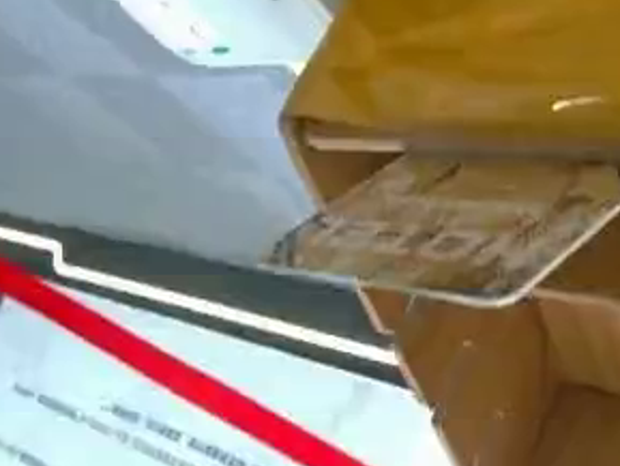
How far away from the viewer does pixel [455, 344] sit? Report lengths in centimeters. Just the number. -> 23.5
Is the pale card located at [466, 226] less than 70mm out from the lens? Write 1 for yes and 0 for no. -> 0
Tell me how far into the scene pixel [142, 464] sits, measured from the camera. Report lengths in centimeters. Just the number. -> 380.1
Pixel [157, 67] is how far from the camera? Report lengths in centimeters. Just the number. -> 253.3
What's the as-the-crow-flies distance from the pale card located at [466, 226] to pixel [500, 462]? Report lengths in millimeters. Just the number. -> 134
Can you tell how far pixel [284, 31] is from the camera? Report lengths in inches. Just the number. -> 9.6
